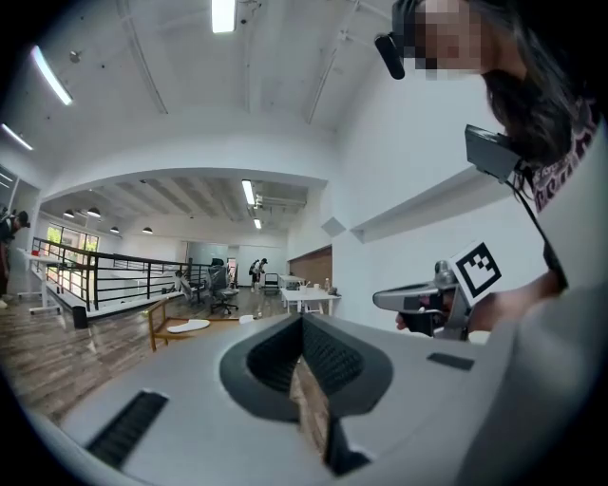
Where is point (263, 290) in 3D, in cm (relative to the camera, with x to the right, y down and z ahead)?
(-155.8, 200.6, 567.8)

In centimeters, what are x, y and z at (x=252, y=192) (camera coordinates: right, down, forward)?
(-120.2, -125.3, 330.9)

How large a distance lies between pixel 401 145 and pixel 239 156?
5.382 ft

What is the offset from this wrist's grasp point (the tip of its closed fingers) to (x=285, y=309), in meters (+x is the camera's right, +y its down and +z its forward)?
(-0.396, 1.619, 3.240)

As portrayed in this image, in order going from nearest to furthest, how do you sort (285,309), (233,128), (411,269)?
(411,269) < (233,128) < (285,309)

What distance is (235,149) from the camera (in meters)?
1.478

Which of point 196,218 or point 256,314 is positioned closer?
point 256,314

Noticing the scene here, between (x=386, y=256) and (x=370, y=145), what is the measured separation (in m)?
1.038

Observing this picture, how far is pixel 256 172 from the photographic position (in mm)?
1524

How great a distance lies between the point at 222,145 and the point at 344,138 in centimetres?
156.0

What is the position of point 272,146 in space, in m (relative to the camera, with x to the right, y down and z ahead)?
(-0.365, -1.221, 1.588)

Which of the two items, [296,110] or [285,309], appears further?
[285,309]

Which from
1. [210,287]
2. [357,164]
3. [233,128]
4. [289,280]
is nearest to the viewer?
[357,164]

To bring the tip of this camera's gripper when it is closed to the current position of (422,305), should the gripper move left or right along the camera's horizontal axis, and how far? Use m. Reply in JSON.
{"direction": "right", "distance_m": 0.156}

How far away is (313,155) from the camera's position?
5.555 feet

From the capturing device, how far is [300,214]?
14.277 feet

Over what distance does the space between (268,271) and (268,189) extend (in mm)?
3400

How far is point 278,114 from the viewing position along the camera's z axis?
66.48 inches

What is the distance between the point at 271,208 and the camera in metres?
4.383

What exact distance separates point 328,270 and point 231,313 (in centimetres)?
226.6

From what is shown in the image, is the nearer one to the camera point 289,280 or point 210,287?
point 210,287

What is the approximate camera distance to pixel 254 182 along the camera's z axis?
3030 millimetres

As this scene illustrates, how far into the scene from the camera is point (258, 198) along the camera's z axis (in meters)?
3.462

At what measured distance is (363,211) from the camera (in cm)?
125.3

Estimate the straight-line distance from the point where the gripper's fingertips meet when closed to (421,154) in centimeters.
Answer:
108.0

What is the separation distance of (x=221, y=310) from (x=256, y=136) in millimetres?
3432

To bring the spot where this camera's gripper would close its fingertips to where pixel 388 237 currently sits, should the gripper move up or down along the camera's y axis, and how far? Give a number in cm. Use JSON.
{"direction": "up", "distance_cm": 9.8}
